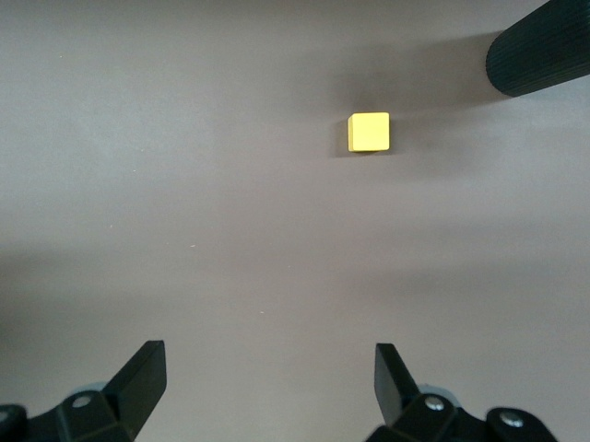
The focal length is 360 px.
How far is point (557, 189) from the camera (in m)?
0.544
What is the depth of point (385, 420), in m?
0.133
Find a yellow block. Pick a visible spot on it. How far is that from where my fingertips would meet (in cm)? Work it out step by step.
Where the fingertips would meet: at (273, 352), depth ≈ 16.4 cm
Yellow block: at (367, 128), depth ≈ 47.8 cm
Forward = object depth - fingertip depth = 47.8 - 16.4 = 31.4 cm
Right of the fingertips ≈ 10.5 cm
Down from the fingertips ≈ -18.6 cm
Total distance = √(forward² + right² + down²) = √(31.4² + 10.5² + (-18.6)²) = 38.0 cm
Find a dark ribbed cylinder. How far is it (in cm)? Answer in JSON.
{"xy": [541, 52], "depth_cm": 39.9}
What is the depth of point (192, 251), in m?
0.562
